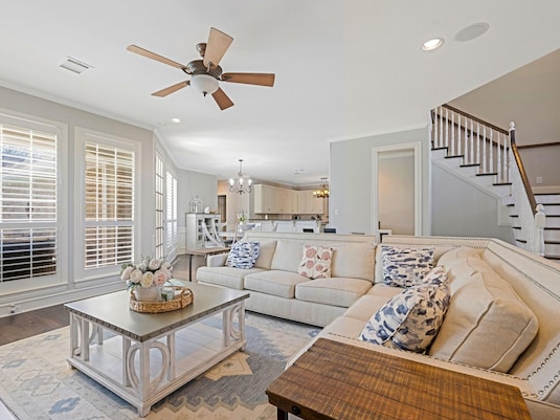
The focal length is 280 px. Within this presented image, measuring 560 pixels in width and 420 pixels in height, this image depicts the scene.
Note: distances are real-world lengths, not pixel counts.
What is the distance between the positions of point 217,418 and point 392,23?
291cm

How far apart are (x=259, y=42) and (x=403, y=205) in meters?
5.20

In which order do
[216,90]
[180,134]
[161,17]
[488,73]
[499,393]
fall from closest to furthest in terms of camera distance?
[499,393]
[161,17]
[216,90]
[488,73]
[180,134]

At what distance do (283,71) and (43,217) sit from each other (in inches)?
131

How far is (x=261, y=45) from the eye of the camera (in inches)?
95.8

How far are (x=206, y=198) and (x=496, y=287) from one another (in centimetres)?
861

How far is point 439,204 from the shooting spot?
18.2ft

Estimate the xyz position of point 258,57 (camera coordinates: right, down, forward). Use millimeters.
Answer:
(-210, -1407, 2619)

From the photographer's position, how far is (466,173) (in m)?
5.10

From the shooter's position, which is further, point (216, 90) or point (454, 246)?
point (454, 246)

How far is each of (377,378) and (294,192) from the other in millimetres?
11403

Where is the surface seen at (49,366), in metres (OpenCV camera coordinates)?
(-1.75, 1.18, 2.05)

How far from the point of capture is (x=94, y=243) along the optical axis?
3887mm

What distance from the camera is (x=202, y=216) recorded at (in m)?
8.32

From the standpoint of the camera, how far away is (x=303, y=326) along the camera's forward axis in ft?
9.72

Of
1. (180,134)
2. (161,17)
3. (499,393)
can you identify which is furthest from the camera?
(180,134)

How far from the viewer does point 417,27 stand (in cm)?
223

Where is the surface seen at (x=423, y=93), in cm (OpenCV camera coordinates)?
(172, -140, 353)

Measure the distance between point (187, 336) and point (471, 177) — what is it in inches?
202

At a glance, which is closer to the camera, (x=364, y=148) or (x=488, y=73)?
(x=488, y=73)

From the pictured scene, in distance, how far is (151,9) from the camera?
198 cm

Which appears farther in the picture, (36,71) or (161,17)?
(36,71)

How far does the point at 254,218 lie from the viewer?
35.1 ft
